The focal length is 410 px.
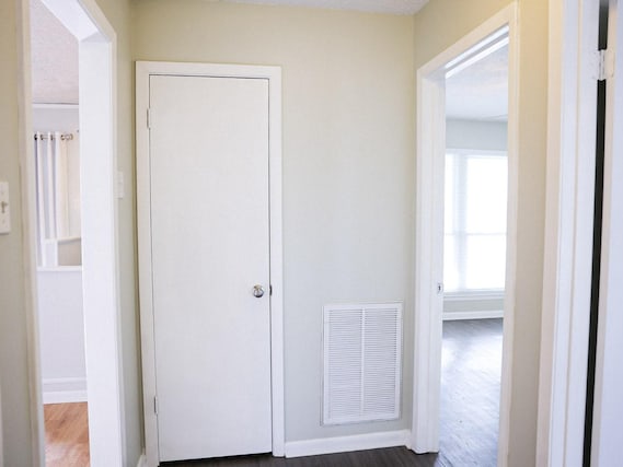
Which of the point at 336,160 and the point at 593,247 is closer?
the point at 593,247

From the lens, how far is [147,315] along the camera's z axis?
2229mm

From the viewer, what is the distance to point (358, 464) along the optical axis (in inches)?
90.6

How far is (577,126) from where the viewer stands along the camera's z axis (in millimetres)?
1252

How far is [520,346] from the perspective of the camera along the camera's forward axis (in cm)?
150

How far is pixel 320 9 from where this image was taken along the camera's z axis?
2263 millimetres

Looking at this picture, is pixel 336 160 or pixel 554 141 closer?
pixel 554 141

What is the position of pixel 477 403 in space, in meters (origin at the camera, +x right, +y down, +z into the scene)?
(1.25, 1.28, 3.07)

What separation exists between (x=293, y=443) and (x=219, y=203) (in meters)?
1.43

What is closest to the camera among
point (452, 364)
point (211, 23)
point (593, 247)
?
point (593, 247)

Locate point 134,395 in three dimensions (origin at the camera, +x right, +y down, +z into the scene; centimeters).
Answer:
(-90, 83, 213)

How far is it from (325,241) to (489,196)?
153 inches

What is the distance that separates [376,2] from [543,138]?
1.30 metres

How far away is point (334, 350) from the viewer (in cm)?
239

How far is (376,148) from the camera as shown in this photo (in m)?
2.37

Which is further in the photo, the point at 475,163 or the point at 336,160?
the point at 475,163

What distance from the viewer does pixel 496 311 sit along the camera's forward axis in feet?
18.0

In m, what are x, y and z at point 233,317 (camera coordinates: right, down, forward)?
(-0.43, 0.46, 2.29)

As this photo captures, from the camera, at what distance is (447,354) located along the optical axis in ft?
13.5

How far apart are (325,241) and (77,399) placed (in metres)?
2.37

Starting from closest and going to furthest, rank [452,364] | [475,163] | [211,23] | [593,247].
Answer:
[593,247]
[211,23]
[452,364]
[475,163]

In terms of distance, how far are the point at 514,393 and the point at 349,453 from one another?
1.23 m

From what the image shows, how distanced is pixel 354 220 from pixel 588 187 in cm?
128
